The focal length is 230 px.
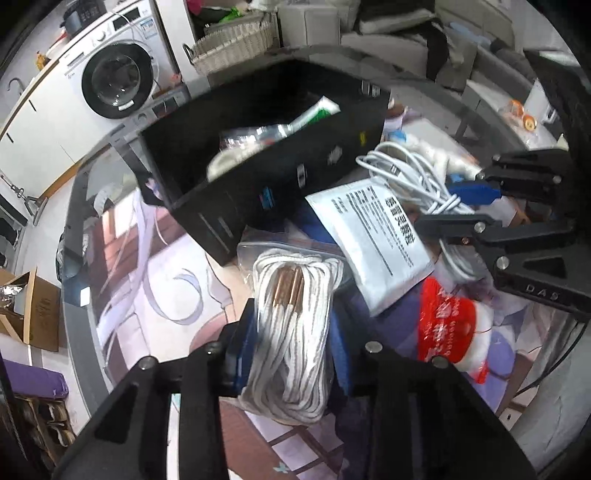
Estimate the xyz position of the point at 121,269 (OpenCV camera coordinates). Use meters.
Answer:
(-0.162, 0.022, 0.167)

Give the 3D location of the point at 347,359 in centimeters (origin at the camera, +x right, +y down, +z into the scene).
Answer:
(1.9, 4.1, 7.4)

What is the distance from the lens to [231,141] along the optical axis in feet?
0.643

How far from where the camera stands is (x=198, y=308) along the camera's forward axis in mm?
148

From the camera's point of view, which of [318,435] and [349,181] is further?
[349,181]

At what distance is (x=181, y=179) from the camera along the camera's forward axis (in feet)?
0.609

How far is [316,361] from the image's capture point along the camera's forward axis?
102mm

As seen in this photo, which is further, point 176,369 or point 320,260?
point 320,260

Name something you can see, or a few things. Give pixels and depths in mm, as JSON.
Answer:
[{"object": "black box", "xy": [259, 185], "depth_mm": 126}, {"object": "red packet", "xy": [447, 321], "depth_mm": 109}]

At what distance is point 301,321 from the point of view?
107 millimetres

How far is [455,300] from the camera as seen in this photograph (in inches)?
4.45

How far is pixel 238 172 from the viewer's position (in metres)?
0.109

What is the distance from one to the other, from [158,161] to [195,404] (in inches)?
7.05

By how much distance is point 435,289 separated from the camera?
0.416 feet

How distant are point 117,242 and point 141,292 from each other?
0.073 meters

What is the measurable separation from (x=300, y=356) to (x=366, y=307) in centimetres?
5.7

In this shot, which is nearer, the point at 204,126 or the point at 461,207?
the point at 461,207

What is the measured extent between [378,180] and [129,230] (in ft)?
0.760
